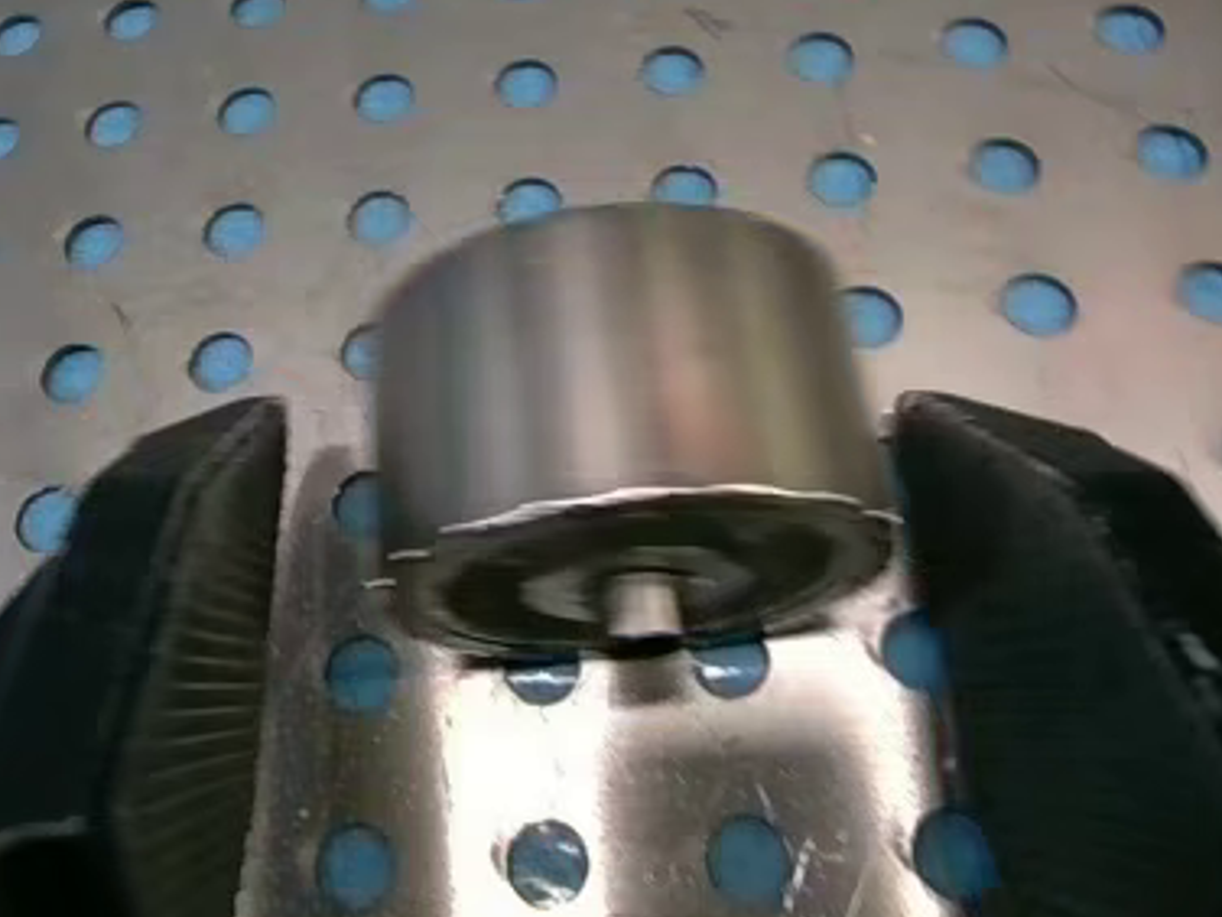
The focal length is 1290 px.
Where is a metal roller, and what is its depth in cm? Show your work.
Location: (622, 421)
Edge pixels: (375, 451), (867, 405)
Size in the image = √((867 − 375)² + (451 − 405)²) = 494 px
True size ≈ 3.6 cm
Depth = focal length × true size ÷ size in the image = 1290 × 3.6 ÷ 494 = 9.4 cm
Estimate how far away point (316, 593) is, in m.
0.115
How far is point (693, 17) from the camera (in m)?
0.140
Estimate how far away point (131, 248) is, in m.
0.136
